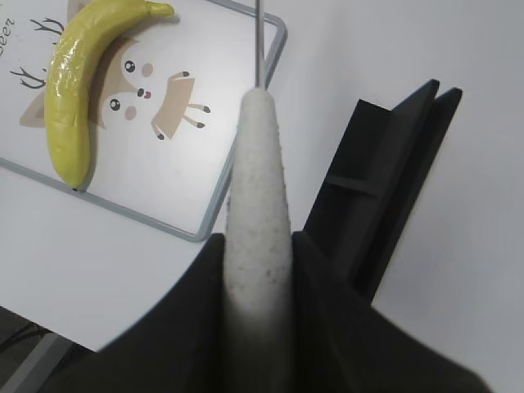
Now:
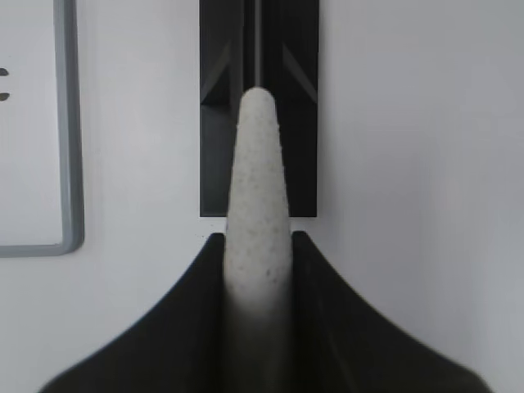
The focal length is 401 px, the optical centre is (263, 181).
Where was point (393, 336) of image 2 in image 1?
on the gripper
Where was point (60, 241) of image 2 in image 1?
[195, 233]
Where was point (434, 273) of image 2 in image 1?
hidden
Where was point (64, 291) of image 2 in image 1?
[181, 266]
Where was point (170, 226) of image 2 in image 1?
hidden
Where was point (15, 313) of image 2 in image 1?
[143, 268]
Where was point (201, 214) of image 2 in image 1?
hidden
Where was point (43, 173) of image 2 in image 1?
[203, 184]
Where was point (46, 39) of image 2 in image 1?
[241, 100]
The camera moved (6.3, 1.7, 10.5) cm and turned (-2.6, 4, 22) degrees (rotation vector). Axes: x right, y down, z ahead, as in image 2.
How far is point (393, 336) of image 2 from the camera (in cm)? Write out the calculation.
Same point in image 1: it moves with the camera, so can't triangulate
Depth by eye ≈ 7.0 cm
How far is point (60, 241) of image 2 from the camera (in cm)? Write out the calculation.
Same point in image 1: (195, 233)
Lens distortion: small
With the camera's turn undone = (195, 233) rotated by (2.6, -4, -22) degrees = (188, 243)
Shift in x = 188 - 60 = 128 px
Pixels from centre = 188 - 263 = -75 px
Depth = (focal length × move right - pixels from centre × move ahead) / shift = (401 × 6.3 - (-75) × 10.5) / 128 = (2526.3 - (-787.5)) / 128 = 3313.8 / 128 = 25.9 cm
